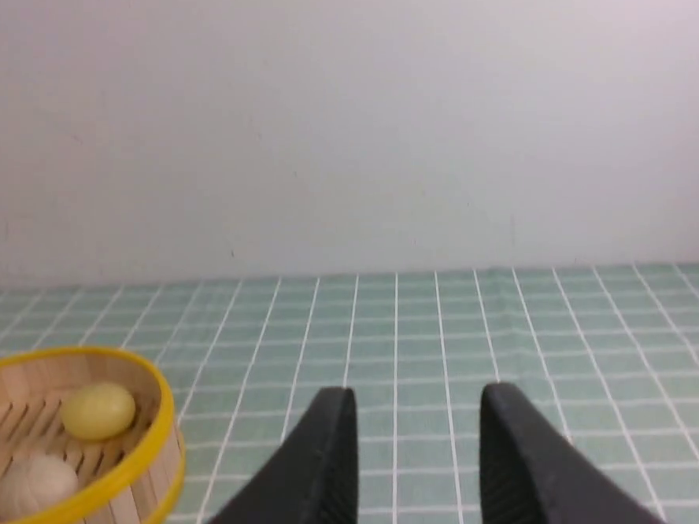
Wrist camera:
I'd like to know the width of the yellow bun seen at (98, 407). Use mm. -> 55 millimetres.
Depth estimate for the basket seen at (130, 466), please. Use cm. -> 48.8 centimetres.
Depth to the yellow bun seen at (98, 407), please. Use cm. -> 55.4 centimetres.
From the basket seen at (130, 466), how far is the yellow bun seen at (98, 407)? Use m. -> 0.085 metres.
